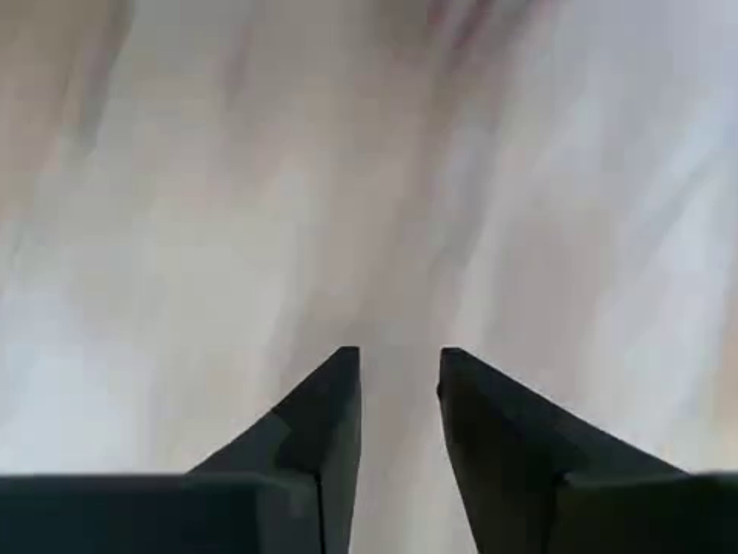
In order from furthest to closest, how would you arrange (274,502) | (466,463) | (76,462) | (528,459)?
1. (76,462)
2. (466,463)
3. (528,459)
4. (274,502)

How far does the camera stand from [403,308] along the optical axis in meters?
0.188

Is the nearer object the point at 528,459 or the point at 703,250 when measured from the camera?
the point at 528,459

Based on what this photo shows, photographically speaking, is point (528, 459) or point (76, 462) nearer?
point (528, 459)

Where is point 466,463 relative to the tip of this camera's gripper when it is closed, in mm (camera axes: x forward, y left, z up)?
(-23, -9, -12)

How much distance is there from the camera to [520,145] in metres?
0.203

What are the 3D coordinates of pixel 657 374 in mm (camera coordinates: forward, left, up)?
(201, -116, -39)

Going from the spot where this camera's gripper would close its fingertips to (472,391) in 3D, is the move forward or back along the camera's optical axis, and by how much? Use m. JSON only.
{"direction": "back", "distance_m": 0.028}

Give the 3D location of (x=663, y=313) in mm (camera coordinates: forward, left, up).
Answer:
(204, -120, -15)

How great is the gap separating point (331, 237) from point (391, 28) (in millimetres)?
89

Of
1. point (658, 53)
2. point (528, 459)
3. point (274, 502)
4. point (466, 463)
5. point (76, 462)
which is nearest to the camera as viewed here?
point (274, 502)

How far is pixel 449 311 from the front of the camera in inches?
7.51

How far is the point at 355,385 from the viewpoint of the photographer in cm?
8.6

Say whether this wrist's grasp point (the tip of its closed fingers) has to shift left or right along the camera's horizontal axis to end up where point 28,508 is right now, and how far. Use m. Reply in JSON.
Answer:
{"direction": "left", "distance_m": 0.031}

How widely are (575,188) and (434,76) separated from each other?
2.88 inches

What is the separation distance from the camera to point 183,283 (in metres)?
0.177

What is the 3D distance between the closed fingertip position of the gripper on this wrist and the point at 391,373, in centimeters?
7.6

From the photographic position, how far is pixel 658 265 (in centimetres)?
20.7

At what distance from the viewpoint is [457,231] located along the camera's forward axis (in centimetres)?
19.5

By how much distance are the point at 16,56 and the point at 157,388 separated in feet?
0.430

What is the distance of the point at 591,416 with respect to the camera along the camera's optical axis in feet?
0.639

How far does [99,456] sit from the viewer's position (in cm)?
16.5

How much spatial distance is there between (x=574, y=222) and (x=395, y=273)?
0.077 meters

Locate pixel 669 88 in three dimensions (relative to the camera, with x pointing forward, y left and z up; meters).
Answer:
(0.216, -0.129, 0.081)

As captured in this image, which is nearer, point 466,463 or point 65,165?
point 466,463

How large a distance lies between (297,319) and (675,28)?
20.5 centimetres

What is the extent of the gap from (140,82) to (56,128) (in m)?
0.034
